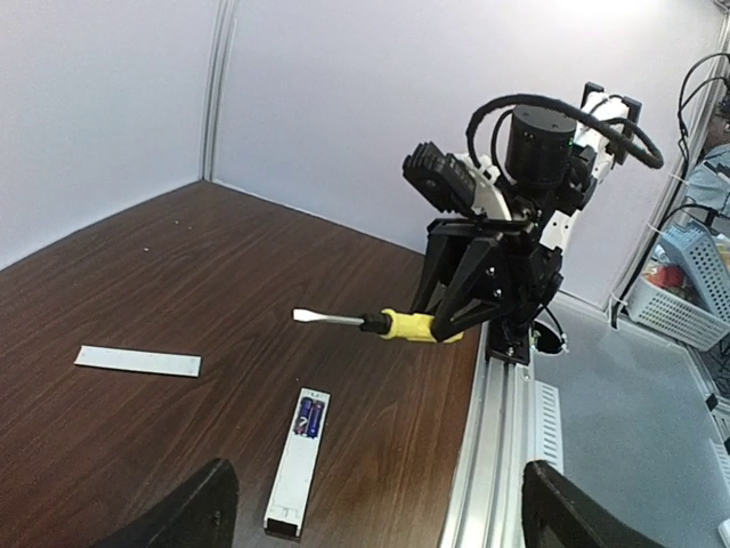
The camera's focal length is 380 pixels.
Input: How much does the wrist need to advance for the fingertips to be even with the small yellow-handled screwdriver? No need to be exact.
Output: around 145 millimetres
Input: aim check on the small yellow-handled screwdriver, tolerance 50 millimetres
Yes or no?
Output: yes
